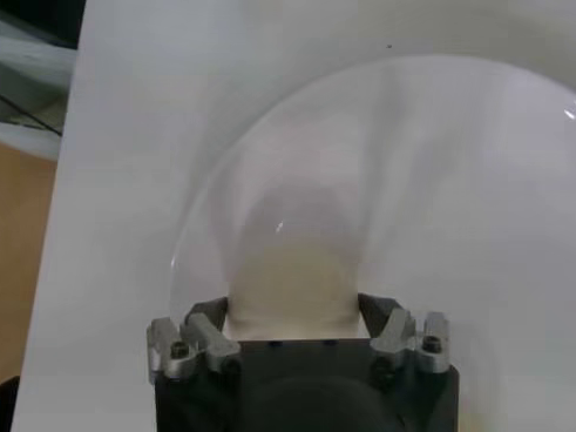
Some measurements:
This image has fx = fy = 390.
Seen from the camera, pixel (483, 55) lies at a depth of 10.1 inches.
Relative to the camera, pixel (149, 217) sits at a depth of 10.3 inches.
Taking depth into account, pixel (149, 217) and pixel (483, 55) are 9.7 inches apart.
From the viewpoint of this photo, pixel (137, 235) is 10.3 inches away.
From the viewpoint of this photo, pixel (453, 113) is 9.6 inches away.
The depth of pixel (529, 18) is 10.1 inches.
